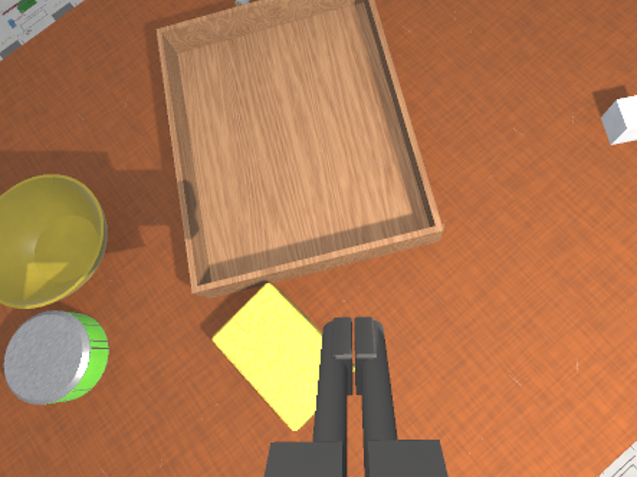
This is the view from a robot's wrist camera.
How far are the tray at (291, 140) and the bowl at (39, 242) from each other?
Estimated: 29.0 cm.
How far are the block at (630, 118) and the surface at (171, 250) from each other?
Estimated: 46.2 cm.
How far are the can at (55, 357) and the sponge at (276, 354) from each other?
Estimated: 20.6 cm.
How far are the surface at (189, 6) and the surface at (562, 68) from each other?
Estimated: 43.5 cm.
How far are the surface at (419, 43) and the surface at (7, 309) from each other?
Estimated: 52.2 cm.
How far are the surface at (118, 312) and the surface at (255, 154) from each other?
Estimated: 21.4 cm.
